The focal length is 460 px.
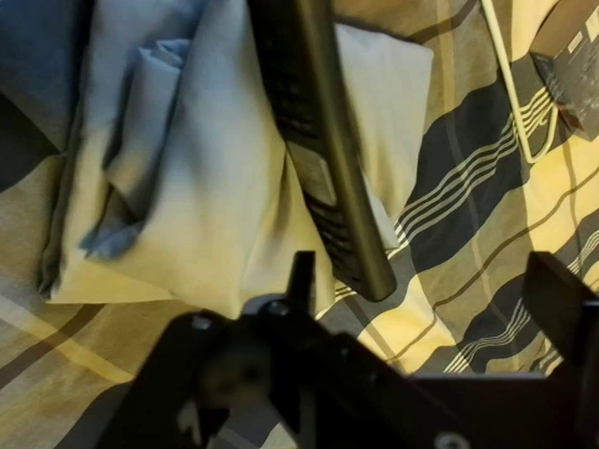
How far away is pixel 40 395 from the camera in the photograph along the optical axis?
0.909ft

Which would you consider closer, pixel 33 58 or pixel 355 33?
pixel 33 58

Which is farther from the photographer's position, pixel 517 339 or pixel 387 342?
pixel 517 339

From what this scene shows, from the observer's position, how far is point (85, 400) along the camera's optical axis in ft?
0.975

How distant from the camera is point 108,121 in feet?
0.701

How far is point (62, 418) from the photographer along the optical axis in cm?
29.4

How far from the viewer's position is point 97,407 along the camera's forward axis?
306 mm

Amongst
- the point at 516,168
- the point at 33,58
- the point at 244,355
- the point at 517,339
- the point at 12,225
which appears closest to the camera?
the point at 244,355

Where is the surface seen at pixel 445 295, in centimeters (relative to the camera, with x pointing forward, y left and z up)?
(48.8, -15.9, -7.7)

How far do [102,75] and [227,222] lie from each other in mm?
83

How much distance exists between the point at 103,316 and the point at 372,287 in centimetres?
15.6

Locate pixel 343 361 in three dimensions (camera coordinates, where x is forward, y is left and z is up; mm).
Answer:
(91, -9, -27)

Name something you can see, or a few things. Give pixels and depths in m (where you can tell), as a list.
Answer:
- cloth [213,212]: 0.220 m
- remote control [332,163]

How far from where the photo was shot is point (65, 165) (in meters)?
0.223

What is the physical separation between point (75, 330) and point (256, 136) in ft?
0.514

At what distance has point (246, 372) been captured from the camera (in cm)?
11.6

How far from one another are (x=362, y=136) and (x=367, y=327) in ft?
0.818

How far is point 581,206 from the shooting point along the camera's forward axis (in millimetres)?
559
